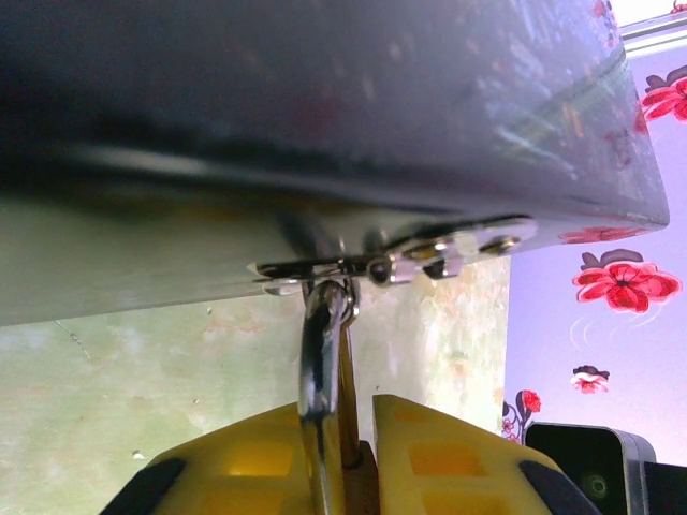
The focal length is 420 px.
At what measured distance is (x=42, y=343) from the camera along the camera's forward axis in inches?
4.77

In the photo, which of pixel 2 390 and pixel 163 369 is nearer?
pixel 2 390

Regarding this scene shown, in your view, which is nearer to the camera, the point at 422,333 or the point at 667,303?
the point at 422,333

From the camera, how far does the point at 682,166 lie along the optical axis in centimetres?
56.5

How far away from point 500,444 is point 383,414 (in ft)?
0.068

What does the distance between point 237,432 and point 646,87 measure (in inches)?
29.98

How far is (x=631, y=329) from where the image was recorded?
552 mm

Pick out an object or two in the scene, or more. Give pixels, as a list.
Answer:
- hasp [370, 265]

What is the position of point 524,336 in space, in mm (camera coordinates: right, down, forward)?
(267, 117, 619)

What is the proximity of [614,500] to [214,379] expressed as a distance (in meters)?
0.156

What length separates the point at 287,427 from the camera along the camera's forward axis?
73mm

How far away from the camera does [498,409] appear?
528 mm

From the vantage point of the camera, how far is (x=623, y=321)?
55.9 centimetres

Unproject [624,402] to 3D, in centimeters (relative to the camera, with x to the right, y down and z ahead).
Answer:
(36.2, 18.8, 53.8)

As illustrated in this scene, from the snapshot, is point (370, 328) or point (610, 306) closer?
point (370, 328)

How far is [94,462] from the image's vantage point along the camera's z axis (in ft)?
0.435

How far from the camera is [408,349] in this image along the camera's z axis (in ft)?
1.049

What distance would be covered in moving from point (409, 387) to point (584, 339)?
15.06 inches
